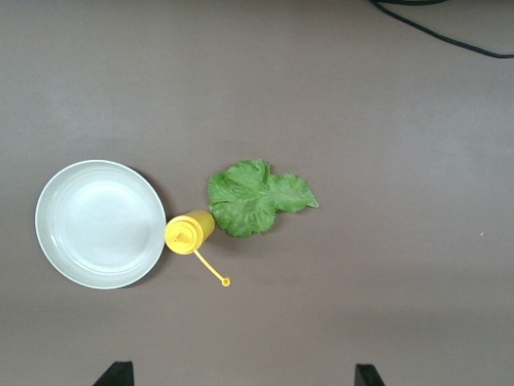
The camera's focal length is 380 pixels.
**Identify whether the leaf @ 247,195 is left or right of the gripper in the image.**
Left

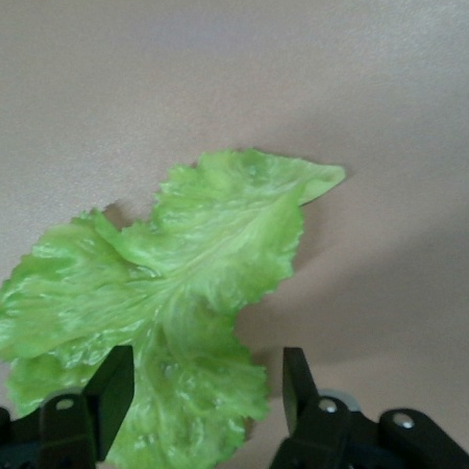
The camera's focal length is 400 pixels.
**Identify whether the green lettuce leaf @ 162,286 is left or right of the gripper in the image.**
Left

